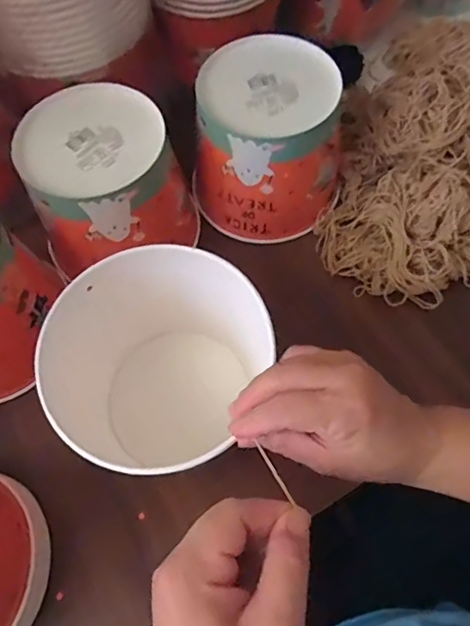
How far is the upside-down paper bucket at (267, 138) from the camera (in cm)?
50.0
